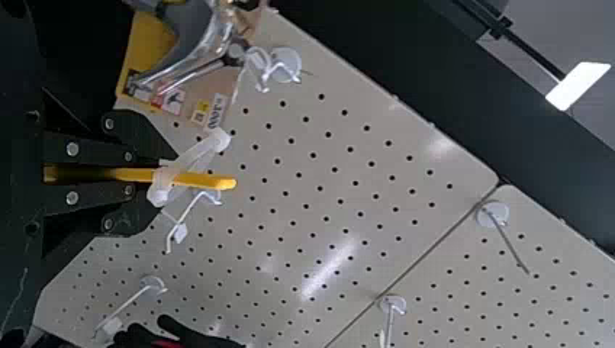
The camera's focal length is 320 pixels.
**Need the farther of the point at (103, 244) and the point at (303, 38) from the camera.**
the point at (103, 244)

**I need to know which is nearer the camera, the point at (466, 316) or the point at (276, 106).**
the point at (276, 106)

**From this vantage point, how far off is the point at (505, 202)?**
0.350 metres

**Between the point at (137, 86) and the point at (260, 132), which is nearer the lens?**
the point at (137, 86)

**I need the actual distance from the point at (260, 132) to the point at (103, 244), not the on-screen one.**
0.281 metres

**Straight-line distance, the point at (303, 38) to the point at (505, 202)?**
0.283 metres

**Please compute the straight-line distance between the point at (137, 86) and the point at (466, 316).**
0.470 metres

